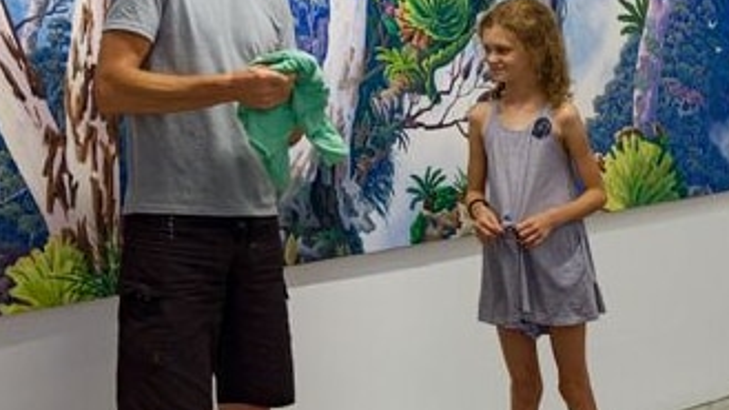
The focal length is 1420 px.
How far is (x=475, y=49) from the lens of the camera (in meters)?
4.07

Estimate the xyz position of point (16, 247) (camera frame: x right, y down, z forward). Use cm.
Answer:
(-78, 9, 326)

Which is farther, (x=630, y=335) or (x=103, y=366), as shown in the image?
(x=630, y=335)

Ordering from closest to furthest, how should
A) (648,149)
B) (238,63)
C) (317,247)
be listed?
(238,63)
(317,247)
(648,149)

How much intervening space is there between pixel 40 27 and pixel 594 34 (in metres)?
1.84

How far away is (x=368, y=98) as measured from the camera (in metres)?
3.83

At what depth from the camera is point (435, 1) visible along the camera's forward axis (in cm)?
396

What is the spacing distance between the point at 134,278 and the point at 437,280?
126cm

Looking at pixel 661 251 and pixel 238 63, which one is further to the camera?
pixel 661 251

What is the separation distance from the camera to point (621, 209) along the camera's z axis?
4.50m

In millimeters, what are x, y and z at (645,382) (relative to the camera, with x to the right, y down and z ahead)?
(927, 584, 4637)

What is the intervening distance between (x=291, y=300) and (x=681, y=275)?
161 cm

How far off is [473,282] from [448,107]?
1.73 feet

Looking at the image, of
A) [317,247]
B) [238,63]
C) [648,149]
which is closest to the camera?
[238,63]

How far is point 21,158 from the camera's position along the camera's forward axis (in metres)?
3.25

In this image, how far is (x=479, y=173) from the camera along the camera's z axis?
351 centimetres

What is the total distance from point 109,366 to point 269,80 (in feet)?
3.01

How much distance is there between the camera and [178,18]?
9.88 feet

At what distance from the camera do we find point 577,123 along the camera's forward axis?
3383 millimetres

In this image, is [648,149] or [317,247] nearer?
[317,247]

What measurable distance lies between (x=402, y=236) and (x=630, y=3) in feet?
3.90

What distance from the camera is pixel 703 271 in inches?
189

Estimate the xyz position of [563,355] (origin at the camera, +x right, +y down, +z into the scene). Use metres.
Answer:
(0.48, 0.37, 3.43)
